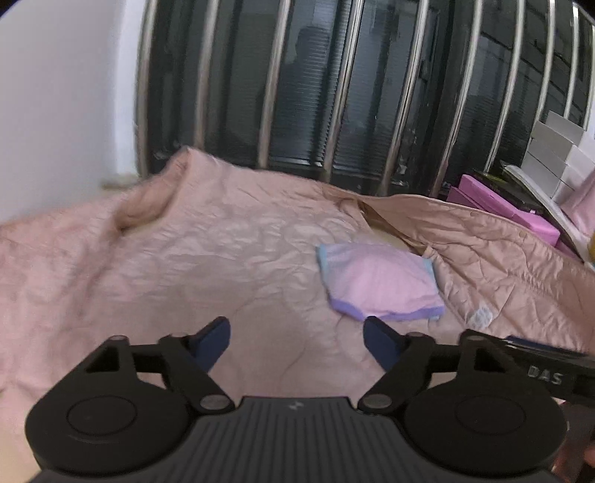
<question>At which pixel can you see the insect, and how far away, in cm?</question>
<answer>can't see any insect</answer>
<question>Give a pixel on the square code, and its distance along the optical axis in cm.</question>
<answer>no square code in view</answer>
